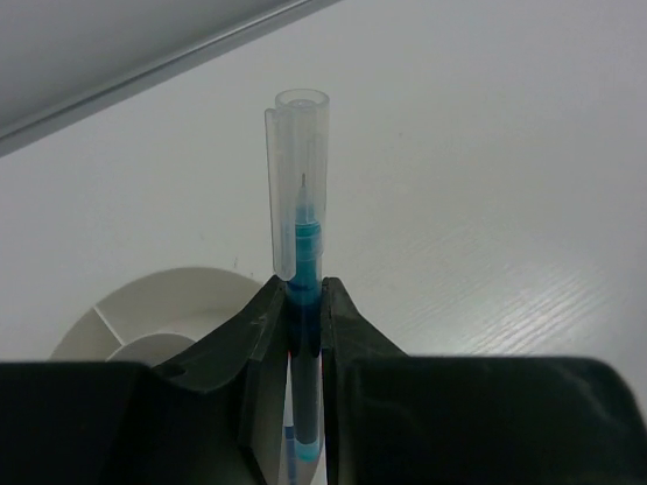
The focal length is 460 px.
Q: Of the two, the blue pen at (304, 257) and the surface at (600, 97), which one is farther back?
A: Farther: the surface at (600, 97)
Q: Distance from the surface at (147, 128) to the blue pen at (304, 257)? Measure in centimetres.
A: approx 36.0 cm
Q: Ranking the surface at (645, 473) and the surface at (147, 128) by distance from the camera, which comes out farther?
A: It would be the surface at (147, 128).
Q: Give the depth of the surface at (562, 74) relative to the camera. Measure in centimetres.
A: Around 41.5 cm.
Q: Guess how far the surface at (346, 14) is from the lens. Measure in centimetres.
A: It's roughly 47.1 cm from the lens.
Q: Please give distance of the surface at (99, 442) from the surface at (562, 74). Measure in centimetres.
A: roughly 48.1 cm
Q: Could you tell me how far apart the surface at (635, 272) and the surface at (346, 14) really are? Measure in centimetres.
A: Estimated: 35.9 cm.
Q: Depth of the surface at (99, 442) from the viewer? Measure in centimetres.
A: 3.2 cm, roughly.
